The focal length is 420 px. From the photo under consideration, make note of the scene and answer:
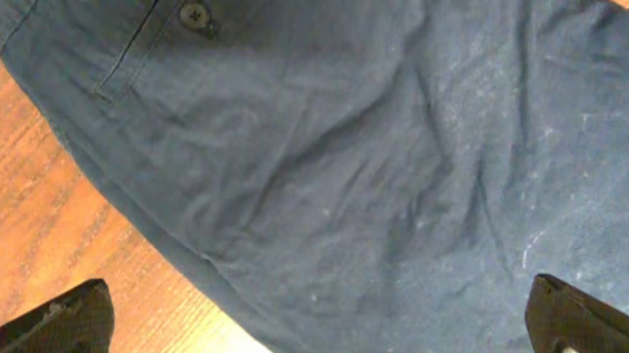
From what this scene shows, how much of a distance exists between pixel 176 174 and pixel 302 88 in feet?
0.292

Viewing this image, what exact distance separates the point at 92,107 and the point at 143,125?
1.21 inches

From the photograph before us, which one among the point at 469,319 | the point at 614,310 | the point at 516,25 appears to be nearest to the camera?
the point at 614,310

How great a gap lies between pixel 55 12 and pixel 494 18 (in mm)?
249

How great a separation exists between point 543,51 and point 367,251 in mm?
159

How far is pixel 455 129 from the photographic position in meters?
0.247

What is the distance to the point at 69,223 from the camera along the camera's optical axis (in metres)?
0.257

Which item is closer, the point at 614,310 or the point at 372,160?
the point at 614,310

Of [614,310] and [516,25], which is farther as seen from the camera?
[516,25]

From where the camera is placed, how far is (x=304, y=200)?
250mm

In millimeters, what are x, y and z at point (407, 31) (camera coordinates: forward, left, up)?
(239, -54, 84)

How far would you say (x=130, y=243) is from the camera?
26.0 centimetres

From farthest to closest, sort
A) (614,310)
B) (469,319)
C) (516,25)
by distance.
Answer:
(469,319) > (516,25) > (614,310)

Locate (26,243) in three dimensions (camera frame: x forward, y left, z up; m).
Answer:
(0.256, 0.174, -0.040)

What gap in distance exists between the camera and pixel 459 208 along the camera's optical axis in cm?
25.2

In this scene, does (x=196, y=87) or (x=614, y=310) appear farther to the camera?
(x=196, y=87)

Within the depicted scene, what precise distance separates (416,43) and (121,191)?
0.193m

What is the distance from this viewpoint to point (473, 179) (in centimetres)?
25.1

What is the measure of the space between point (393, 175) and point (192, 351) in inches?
6.46

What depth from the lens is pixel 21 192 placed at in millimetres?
254

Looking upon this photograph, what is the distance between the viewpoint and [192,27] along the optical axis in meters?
0.235

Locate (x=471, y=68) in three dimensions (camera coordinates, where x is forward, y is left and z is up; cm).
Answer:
(24.3, -9.2, 6.4)

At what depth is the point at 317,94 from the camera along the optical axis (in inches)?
9.64
